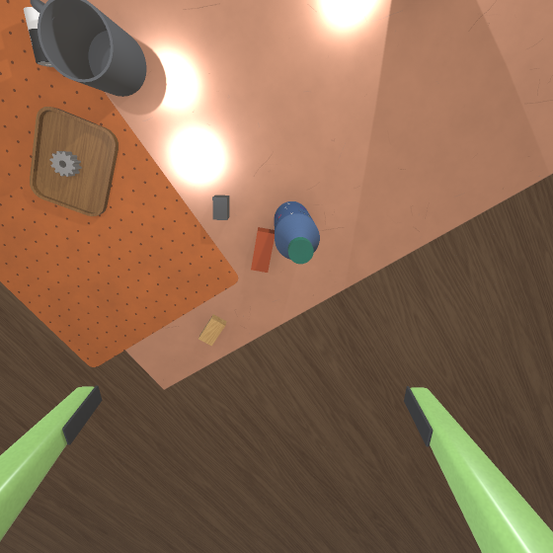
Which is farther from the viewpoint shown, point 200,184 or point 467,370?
point 467,370

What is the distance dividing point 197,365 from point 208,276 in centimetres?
21.1

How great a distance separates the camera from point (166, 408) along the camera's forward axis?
1843mm

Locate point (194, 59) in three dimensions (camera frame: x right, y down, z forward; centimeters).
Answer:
(-12.2, -32.1, 46.0)

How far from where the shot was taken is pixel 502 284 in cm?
157.1

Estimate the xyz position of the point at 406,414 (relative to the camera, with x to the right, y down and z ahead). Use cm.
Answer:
(78.6, 83.3, 188.2)

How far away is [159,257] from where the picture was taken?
57.3cm

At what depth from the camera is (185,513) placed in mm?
2203

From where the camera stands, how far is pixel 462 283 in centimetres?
156.6

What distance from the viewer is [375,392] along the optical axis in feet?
5.963

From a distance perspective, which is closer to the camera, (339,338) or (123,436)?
(339,338)

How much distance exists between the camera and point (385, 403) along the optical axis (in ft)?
6.066

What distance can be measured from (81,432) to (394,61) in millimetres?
2361

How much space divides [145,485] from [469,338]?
2.237 meters

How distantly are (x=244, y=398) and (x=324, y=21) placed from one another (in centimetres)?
176.9

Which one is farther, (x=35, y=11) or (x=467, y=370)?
(x=467, y=370)

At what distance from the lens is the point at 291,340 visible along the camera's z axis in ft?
5.505
